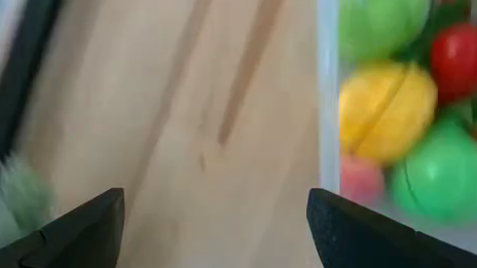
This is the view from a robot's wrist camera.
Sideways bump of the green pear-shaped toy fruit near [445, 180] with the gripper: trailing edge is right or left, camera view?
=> left
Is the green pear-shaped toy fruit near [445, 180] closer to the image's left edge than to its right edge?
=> no
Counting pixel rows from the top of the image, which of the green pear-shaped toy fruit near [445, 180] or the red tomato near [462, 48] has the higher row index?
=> the green pear-shaped toy fruit
